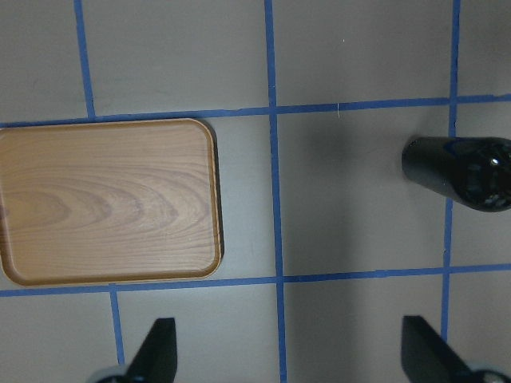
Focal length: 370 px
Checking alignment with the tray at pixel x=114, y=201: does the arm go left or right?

I'd say left.

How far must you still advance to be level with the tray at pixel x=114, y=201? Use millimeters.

That'd be 357mm.

